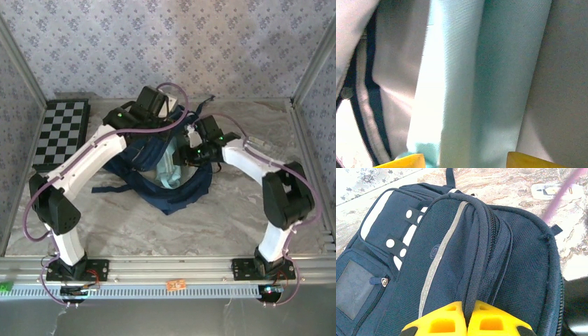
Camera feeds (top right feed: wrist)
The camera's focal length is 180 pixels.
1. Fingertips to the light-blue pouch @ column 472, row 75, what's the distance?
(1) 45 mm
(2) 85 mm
1
